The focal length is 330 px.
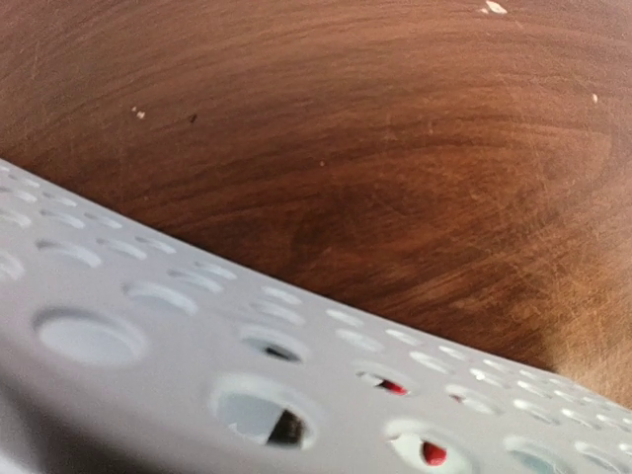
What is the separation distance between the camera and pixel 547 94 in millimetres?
92

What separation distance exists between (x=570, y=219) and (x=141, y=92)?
0.490ft

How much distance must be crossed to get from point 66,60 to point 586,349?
0.226 m

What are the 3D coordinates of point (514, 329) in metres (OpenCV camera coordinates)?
(0.066, 0.028, 0.099)

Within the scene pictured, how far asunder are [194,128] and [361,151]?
0.048 metres

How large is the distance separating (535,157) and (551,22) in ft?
0.205

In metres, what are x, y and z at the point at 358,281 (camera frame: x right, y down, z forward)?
(0.010, 0.010, 0.093)

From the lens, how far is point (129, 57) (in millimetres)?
81

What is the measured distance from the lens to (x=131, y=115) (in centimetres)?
8.3

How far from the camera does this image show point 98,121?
82 millimetres

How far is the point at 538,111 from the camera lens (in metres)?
0.093

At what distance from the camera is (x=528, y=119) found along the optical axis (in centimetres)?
9.3

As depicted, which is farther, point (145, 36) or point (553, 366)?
point (553, 366)

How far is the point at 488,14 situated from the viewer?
88 mm

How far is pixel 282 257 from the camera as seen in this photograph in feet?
0.298

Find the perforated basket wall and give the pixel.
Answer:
[148,326]
